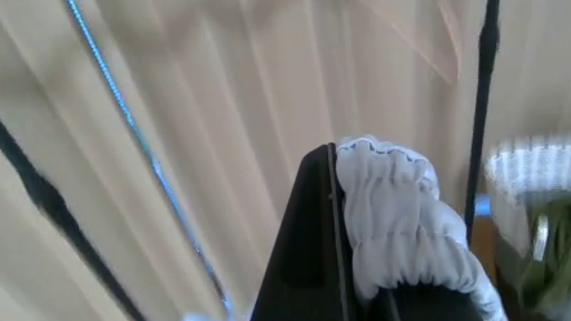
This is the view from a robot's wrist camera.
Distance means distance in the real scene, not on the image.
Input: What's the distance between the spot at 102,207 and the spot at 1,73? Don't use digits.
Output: thirty-four centimetres
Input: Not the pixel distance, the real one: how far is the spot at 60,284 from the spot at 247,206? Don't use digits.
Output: forty-eight centimetres
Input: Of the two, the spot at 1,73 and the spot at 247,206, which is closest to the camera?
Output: the spot at 1,73
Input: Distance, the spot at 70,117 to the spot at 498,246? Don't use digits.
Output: ninety-nine centimetres
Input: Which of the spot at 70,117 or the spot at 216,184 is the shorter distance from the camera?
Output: the spot at 70,117
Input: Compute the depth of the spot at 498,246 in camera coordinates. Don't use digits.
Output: one hundred one centimetres
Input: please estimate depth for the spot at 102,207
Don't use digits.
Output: ninety-four centimetres
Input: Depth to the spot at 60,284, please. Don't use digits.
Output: one hundred three centimetres
